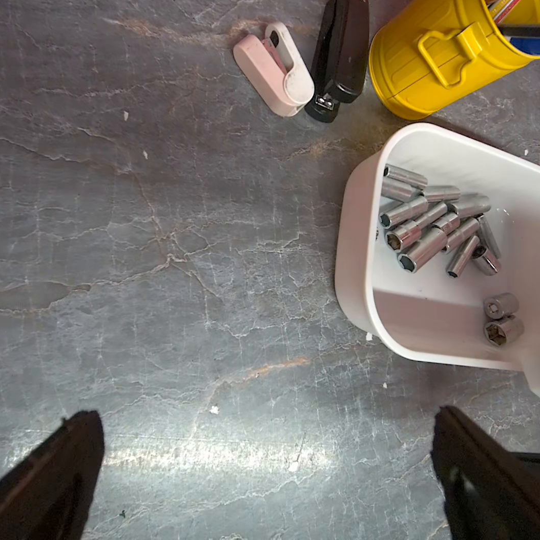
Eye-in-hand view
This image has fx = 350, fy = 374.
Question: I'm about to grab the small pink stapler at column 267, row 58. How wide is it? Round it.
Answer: ~4 cm

